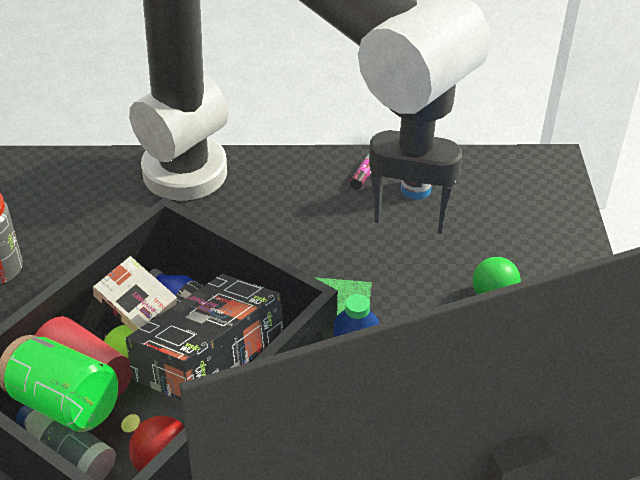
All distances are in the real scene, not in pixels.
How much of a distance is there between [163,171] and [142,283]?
1.069 ft

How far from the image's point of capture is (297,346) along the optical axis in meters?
1.281

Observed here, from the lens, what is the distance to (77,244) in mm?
1539

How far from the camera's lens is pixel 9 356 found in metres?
1.204

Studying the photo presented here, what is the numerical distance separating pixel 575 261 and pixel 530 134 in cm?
135.2

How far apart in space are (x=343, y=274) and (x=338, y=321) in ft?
0.698

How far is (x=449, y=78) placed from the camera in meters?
1.117

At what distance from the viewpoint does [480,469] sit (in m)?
0.964

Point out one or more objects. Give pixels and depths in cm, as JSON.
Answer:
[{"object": "bottle", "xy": [69, 443], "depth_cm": 121.8}, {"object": "box", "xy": [205, 334], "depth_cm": 119.6}]

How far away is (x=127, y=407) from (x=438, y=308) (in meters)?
0.657

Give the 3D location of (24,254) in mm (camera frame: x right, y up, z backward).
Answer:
(-440, -22, -1522)

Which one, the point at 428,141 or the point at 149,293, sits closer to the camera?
the point at 428,141

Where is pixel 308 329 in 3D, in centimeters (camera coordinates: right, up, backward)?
(-1.4, -11.3, -128.6)

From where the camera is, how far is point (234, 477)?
2.681ft

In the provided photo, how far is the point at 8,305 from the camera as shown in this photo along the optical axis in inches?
57.02

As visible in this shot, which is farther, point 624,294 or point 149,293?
point 149,293

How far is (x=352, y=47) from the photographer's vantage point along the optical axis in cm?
312.2

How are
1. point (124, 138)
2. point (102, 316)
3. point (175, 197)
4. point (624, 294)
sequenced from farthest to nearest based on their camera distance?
point (124, 138), point (175, 197), point (102, 316), point (624, 294)
